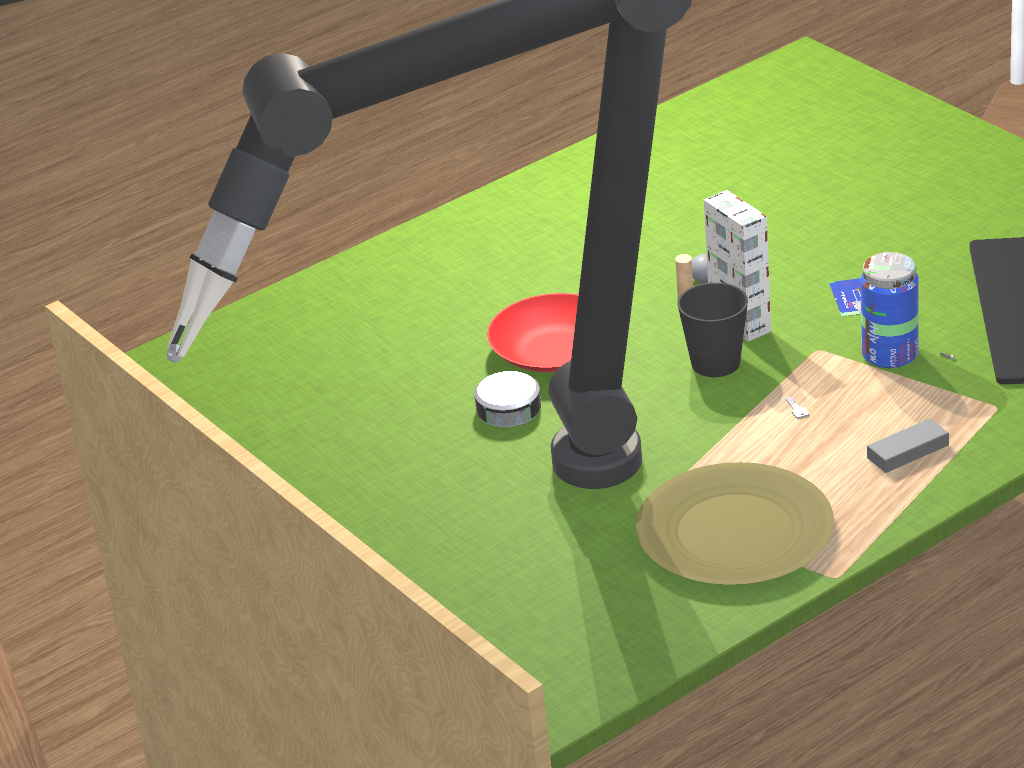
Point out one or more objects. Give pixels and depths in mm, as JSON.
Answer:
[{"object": "cup", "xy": [714, 327], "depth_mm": 3459}, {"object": "cylinder", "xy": [683, 273], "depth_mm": 3623}]

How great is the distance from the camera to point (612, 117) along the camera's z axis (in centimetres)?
309.3

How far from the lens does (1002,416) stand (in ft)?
11.131

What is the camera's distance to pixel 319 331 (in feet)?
12.107

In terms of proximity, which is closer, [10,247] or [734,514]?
[734,514]

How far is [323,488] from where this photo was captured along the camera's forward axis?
3.392 m

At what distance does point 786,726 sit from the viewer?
416.7cm

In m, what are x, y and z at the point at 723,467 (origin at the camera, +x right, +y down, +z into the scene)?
(0.263, 0.104, 3.330)

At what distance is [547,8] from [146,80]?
3235 mm

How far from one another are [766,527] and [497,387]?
0.439m

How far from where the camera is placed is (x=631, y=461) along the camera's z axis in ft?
10.950

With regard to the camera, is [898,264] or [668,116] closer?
[898,264]

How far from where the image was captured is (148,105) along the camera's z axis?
19.753 feet

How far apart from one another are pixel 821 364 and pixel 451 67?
2.455 feet

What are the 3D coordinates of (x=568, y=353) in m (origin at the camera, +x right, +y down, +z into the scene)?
(0.076, -0.041, 3.586)

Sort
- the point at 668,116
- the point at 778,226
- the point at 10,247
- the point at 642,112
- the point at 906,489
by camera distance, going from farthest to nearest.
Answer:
the point at 10,247, the point at 668,116, the point at 778,226, the point at 906,489, the point at 642,112

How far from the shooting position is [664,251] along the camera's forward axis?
3.782 meters

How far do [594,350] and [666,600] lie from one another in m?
0.323
